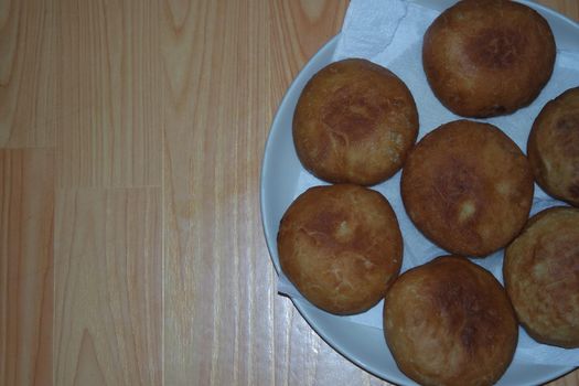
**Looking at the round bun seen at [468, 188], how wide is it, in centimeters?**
8.8 centimeters.

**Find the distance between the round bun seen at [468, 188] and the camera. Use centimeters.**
54.2 centimeters.

